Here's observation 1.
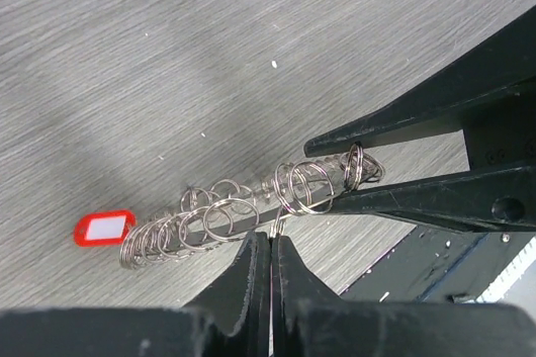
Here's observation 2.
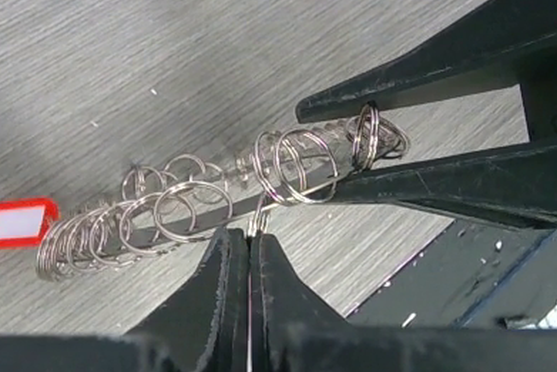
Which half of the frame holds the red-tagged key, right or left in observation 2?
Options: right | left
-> left
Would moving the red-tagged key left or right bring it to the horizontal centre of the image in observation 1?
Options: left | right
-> right
